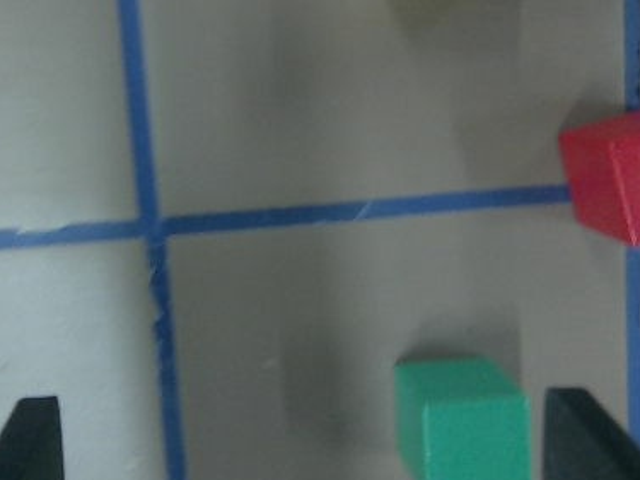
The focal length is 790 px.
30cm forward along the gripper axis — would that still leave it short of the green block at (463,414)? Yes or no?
no
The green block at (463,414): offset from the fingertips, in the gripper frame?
right 3.4in / down 3.6in / forward 7.1in
